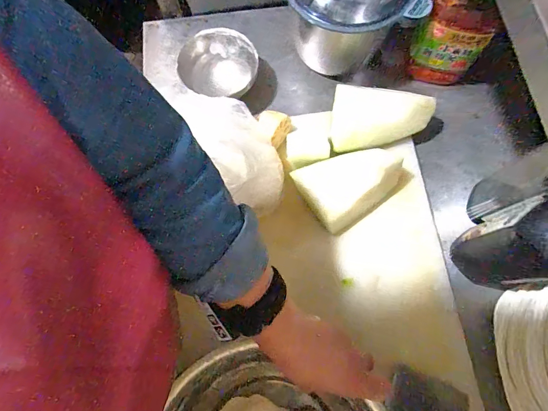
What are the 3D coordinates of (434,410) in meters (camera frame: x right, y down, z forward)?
(0.199, 0.255, 0.434)

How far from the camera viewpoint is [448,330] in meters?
0.457

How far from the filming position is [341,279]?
19.30 inches

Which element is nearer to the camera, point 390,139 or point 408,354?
point 408,354

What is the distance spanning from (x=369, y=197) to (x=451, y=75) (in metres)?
0.274

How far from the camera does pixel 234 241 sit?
28.0 centimetres

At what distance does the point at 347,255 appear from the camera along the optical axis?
19.51 inches

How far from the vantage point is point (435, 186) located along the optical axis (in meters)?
0.537

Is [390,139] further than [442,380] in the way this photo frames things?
Yes

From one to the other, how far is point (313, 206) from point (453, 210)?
0.740 feet

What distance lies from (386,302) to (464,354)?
4.32 inches

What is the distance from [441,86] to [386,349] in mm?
436

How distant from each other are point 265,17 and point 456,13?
0.309 metres

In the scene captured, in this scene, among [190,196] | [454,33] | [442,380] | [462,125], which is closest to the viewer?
[190,196]

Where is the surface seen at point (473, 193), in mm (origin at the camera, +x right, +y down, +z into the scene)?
(308, -18, 540)

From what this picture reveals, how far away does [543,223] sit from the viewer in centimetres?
35.2

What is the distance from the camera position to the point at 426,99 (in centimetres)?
49.9

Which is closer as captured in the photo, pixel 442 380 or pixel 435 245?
pixel 442 380

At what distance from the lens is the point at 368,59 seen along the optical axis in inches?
22.41

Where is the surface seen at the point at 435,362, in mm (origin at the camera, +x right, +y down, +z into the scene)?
(207, 202, 449)

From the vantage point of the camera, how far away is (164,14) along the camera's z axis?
633mm

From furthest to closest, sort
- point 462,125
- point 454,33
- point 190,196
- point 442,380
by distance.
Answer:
point 462,125 > point 454,33 > point 442,380 > point 190,196

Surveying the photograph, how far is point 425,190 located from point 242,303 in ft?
1.174
